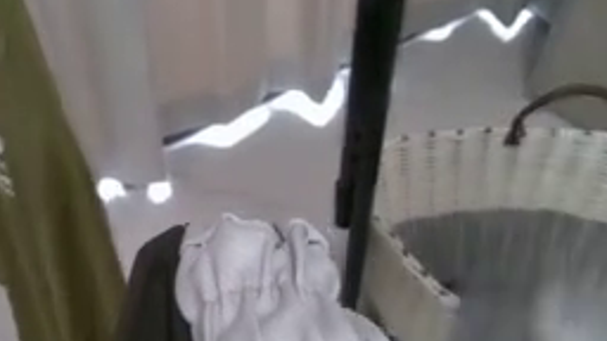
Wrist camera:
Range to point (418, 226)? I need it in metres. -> 1.153m
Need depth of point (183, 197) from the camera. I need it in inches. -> 62.5in
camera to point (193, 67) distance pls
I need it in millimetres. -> 1603mm
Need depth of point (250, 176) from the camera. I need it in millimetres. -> 1649mm
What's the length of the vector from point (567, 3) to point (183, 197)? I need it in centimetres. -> 88.1cm
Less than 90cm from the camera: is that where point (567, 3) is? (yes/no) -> No
